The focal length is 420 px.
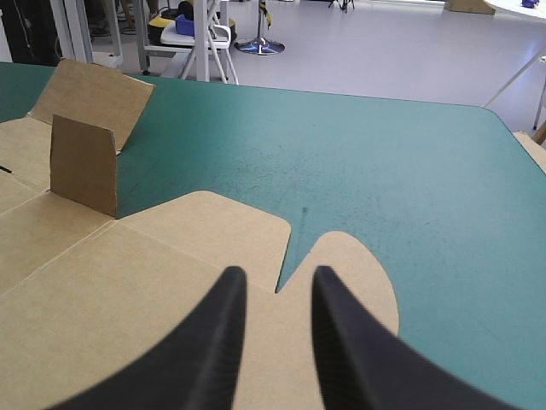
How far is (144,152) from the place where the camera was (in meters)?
0.528

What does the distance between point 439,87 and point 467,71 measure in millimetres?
444

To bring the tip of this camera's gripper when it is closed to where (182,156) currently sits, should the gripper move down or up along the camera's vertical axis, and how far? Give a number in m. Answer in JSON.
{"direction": "up", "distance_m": 0.068}

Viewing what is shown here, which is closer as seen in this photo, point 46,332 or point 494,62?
point 46,332

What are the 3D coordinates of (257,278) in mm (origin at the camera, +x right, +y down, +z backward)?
(-13, 81, -368)

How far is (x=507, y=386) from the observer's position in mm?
305

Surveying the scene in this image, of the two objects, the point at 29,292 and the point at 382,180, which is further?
the point at 382,180

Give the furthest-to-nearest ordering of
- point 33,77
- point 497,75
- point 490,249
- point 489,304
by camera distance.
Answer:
point 497,75, point 33,77, point 490,249, point 489,304

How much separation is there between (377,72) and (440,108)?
2118 millimetres

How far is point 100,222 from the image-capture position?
411 mm

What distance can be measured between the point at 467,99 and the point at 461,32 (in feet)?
5.348

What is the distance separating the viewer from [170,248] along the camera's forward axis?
38.9cm

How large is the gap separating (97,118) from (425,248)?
43.5 centimetres

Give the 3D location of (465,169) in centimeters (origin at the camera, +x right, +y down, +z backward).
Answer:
(25.7, -2.1, -56.5)

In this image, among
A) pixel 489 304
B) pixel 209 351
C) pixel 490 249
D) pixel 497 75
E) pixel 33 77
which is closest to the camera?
pixel 209 351

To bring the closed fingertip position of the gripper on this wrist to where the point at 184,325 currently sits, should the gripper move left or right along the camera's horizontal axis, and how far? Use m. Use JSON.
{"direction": "left", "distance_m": 0.019}

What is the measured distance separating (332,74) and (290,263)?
2.397 m

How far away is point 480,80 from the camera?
2.729m

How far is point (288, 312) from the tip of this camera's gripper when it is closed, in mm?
230

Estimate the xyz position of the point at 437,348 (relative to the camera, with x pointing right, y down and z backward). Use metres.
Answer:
(0.127, 0.125, -0.327)

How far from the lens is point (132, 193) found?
45.5cm

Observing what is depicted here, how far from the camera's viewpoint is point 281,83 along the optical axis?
2462mm

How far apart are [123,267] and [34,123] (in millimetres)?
317

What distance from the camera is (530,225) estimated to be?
47.3 cm

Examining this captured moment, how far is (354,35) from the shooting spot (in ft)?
11.167

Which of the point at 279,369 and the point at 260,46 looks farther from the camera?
the point at 260,46

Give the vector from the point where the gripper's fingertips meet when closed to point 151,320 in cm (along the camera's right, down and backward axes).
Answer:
(-9.3, 7.1, -20.0)
